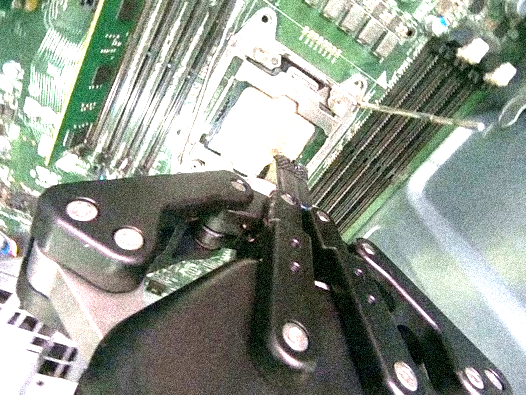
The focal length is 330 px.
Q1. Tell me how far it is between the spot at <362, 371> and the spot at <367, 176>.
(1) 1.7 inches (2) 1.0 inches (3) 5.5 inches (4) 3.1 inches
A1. 3

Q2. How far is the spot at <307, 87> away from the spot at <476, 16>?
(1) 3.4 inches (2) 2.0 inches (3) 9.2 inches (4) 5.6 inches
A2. 1

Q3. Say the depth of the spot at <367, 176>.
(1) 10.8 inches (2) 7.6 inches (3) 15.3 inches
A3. 2

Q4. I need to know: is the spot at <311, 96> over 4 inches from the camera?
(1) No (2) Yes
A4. 2

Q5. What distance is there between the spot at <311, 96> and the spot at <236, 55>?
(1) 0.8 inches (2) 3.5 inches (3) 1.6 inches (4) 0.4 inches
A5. 3

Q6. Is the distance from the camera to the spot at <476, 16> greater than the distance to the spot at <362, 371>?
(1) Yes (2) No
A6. 1

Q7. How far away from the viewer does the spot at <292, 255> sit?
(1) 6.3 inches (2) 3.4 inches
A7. 2

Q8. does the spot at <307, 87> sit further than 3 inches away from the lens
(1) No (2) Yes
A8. 2

